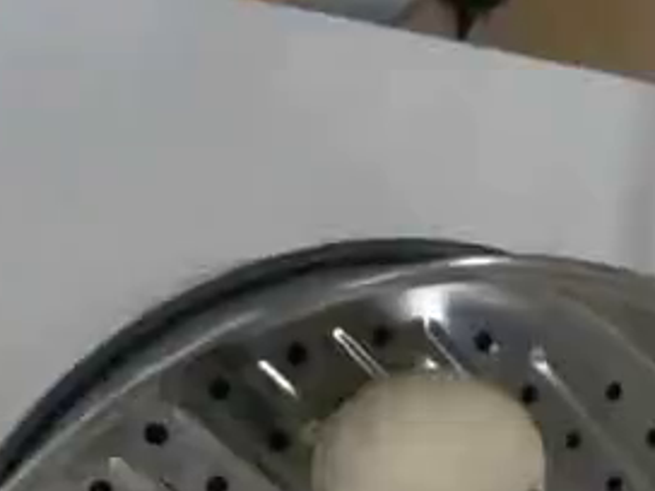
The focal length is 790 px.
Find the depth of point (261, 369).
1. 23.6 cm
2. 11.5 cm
1
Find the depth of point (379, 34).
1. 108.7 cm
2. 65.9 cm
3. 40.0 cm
3
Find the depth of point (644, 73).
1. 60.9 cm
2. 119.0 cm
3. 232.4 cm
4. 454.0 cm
2
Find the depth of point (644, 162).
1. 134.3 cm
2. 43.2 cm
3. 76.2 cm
2
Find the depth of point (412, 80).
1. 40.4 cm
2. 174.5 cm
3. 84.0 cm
1
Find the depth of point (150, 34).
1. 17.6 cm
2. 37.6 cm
2
